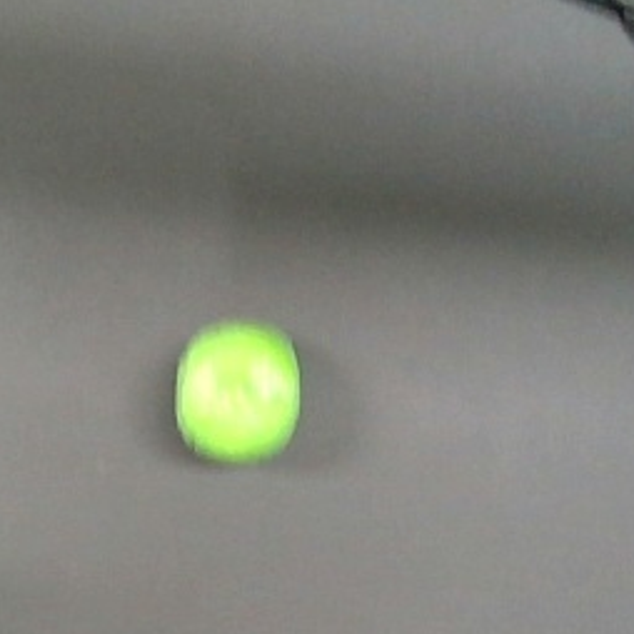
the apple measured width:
65 mm
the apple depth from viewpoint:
488 mm
